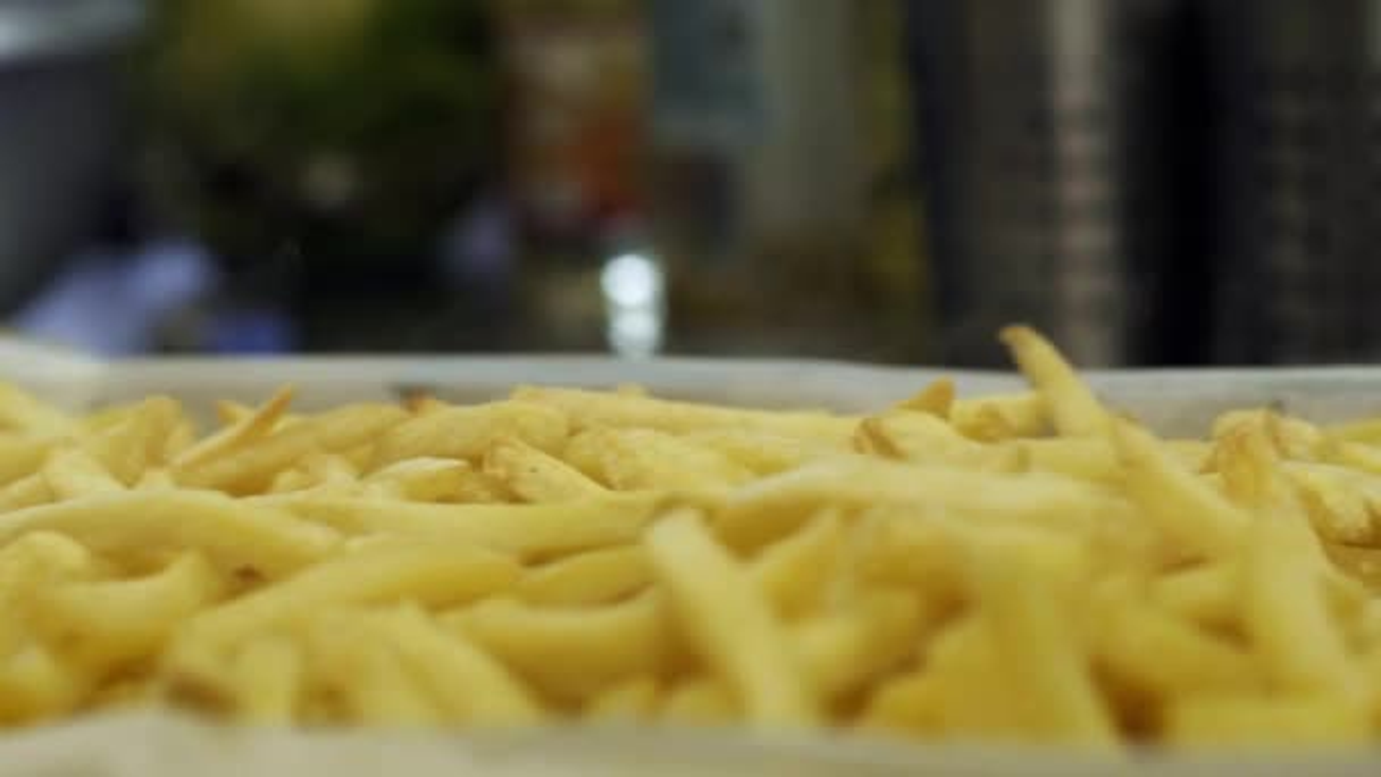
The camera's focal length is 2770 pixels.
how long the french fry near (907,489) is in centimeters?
7.5
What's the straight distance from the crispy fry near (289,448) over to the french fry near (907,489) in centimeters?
16.3
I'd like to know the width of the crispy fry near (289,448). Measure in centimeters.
0.8
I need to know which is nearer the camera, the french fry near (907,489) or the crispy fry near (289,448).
french fry
